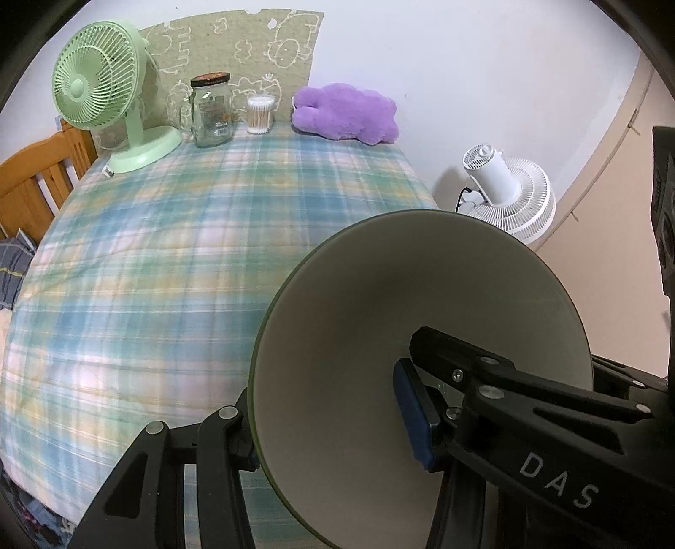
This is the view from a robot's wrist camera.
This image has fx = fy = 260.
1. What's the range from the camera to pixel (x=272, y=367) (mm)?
Approximately 71 millimeters.
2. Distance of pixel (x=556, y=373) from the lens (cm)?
Approximately 7.8 centimeters.
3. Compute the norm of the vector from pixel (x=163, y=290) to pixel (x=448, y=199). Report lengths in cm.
Approximately 82.8 centimeters.
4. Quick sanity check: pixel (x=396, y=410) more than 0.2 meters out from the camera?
Nope.
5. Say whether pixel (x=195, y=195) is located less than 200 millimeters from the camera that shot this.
Nope.
